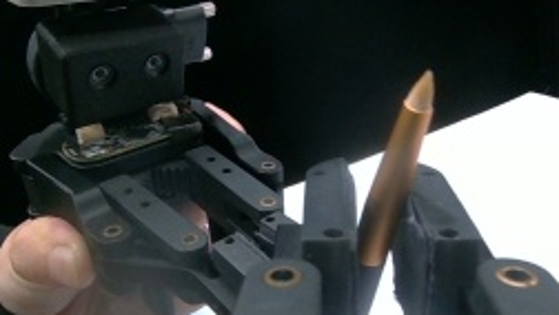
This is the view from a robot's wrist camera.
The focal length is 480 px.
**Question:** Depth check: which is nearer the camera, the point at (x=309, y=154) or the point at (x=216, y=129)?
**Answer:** The point at (x=216, y=129).

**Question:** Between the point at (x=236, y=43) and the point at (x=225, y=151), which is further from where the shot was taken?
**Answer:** It would be the point at (x=236, y=43).

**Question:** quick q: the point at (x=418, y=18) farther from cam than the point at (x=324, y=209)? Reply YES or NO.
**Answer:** YES

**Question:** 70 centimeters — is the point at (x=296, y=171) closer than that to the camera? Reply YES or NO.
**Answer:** NO

